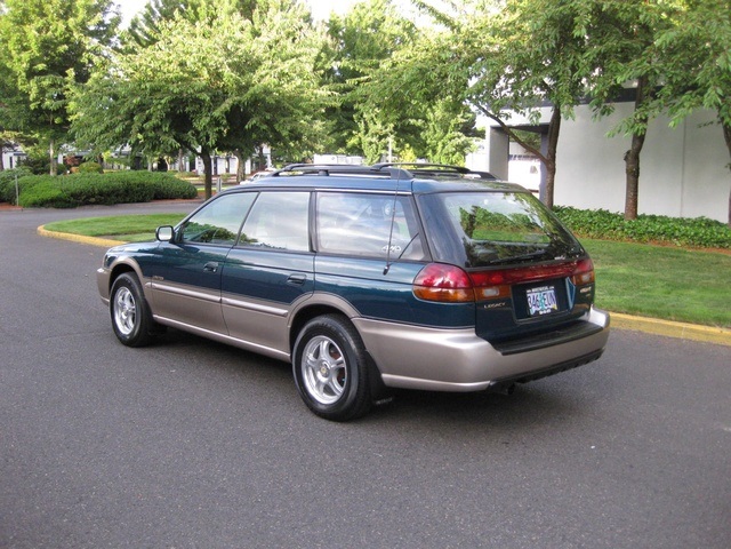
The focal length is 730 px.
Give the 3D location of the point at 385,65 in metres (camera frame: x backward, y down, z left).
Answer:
(-16.05, -4.58, -0.44)

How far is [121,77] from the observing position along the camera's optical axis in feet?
61.9

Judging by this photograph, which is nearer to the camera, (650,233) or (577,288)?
(577,288)

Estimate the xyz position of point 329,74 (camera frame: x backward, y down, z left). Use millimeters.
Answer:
(-39781, -10849, 1958)

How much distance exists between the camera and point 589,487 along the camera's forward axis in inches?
155

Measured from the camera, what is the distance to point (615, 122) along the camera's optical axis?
1806cm

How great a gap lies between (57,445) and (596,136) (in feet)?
55.7

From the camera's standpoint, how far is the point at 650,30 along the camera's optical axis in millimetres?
13023

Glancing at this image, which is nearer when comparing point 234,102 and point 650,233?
point 650,233

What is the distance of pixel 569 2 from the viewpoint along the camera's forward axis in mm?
12273

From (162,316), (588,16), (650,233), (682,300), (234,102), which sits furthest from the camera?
(234,102)

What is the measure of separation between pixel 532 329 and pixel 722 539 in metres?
1.72

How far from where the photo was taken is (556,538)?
3.39 m

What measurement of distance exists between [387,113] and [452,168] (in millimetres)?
11389

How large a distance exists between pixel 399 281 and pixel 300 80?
16.3 metres

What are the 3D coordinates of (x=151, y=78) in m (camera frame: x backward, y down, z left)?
(-18.23, -4.89, 5.34)

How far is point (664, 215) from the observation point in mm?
17328

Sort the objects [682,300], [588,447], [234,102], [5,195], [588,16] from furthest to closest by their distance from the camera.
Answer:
[5,195] → [234,102] → [588,16] → [682,300] → [588,447]

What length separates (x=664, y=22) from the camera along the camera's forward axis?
12.2m

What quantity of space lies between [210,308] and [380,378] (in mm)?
1904

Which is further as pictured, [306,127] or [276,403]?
[306,127]

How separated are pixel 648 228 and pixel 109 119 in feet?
43.2

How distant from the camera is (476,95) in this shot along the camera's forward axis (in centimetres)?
1524
